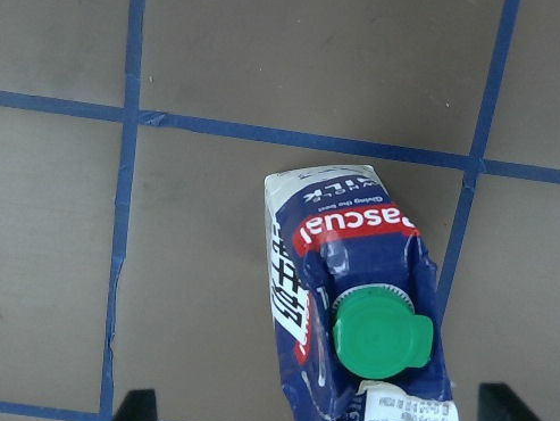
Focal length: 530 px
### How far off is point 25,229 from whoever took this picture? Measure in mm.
372 mm

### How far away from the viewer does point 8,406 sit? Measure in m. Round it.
0.41 m

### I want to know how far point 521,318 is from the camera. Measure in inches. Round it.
16 in

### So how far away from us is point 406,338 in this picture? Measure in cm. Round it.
19 cm

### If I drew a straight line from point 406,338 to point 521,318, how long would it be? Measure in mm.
251 mm

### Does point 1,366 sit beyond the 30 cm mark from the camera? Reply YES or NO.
YES

